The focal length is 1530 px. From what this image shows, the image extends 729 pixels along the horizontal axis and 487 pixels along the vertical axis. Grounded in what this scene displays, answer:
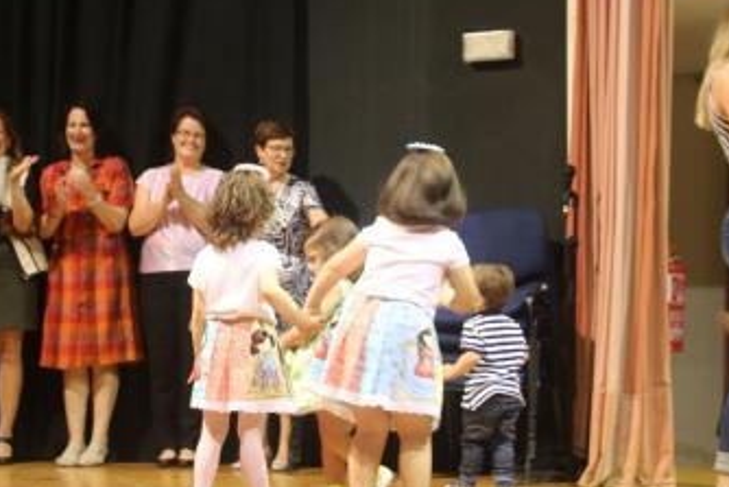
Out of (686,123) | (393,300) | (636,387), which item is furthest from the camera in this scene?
(686,123)

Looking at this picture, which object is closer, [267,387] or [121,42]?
[267,387]

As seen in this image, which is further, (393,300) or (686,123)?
(686,123)

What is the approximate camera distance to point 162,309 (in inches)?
260

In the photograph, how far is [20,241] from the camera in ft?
21.9

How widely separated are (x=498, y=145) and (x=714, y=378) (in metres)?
2.54

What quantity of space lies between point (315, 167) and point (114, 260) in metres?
0.99

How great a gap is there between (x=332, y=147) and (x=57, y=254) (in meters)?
1.31

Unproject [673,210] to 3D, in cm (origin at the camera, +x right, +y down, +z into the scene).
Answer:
(166, -18, 829)

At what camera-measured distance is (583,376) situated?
6.08m

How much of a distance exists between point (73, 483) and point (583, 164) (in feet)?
7.73

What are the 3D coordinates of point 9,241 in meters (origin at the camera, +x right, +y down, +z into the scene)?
(-1.57, -0.01, 6.71)

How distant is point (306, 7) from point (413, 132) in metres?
0.79

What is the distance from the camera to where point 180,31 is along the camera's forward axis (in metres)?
6.96

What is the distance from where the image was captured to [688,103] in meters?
8.48

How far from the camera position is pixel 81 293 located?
6620 millimetres

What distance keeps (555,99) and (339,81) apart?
1.01m

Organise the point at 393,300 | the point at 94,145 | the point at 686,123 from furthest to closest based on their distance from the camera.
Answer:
1. the point at 686,123
2. the point at 94,145
3. the point at 393,300

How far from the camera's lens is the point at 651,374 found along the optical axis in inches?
231

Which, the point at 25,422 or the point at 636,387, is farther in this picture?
the point at 25,422

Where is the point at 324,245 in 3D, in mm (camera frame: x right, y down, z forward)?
(-120, 6, 4519)

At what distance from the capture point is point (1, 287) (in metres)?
6.68

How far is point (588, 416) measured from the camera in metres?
6.05
